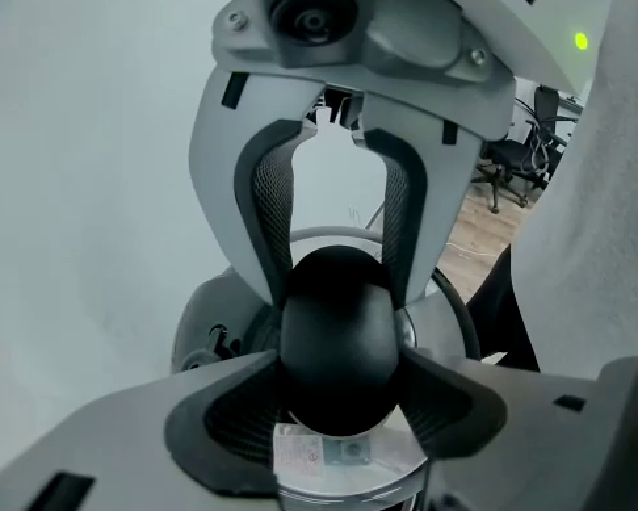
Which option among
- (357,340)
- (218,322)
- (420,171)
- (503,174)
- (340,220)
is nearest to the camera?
(420,171)

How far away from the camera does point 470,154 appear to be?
0.182 ft

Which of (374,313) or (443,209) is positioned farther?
(374,313)

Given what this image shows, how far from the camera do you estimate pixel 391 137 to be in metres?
0.06

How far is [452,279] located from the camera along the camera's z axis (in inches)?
44.02

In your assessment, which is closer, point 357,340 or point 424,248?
point 424,248

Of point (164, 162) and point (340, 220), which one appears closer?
point (164, 162)

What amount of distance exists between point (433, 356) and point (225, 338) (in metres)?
0.13

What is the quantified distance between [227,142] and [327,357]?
0.348 ft

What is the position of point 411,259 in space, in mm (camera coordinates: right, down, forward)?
(41, 2, 83)

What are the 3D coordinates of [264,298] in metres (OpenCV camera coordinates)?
(-0.029, 0.023, 0.103)

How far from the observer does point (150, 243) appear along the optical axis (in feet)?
1.29

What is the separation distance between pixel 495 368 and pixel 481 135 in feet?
0.29

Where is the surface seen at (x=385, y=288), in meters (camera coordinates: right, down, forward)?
(0.039, 0.020, 0.112)

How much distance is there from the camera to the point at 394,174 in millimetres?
73

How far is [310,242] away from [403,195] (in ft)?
0.37

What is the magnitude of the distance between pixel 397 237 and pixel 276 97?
7.1cm

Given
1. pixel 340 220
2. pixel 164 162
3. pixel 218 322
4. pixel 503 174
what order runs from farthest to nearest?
pixel 503 174 > pixel 340 220 > pixel 164 162 > pixel 218 322

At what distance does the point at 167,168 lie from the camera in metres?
0.37

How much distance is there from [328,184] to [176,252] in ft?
2.17

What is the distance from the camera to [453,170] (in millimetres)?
60

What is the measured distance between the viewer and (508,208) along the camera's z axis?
1.28 metres

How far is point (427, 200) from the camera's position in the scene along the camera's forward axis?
67mm
